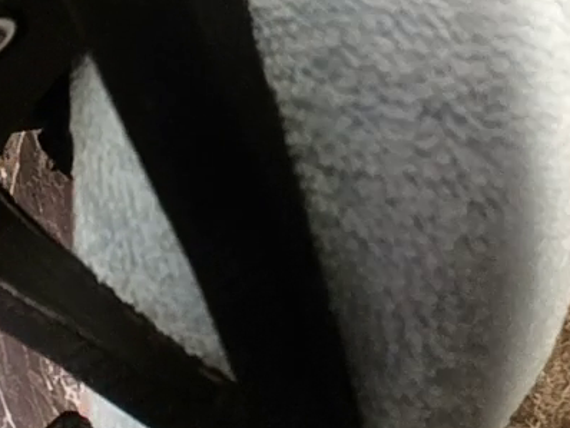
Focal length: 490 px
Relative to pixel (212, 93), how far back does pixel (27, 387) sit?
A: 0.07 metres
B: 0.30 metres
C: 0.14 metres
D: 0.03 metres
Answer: B
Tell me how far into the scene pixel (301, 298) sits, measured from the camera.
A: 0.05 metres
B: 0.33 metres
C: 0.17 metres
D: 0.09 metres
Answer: A
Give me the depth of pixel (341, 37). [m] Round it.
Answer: 0.04 metres
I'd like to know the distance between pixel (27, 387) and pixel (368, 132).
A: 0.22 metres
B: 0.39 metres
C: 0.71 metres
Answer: B
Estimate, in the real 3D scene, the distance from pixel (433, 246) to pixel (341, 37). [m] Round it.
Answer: 0.02 metres
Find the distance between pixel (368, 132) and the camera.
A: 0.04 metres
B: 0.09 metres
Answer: A
